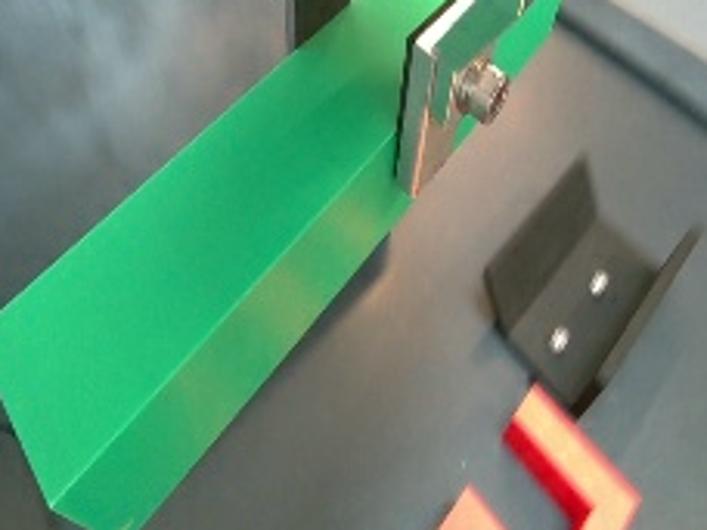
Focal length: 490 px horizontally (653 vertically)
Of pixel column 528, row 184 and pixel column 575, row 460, pixel column 528, row 184 is lower.
